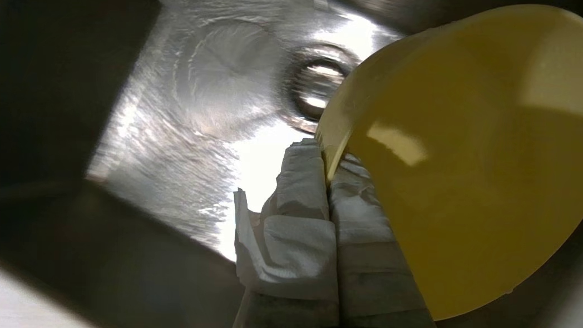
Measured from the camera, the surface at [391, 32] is 0.455 metres away.
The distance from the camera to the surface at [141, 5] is 0.454 metres.
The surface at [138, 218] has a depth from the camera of 0.491 metres.
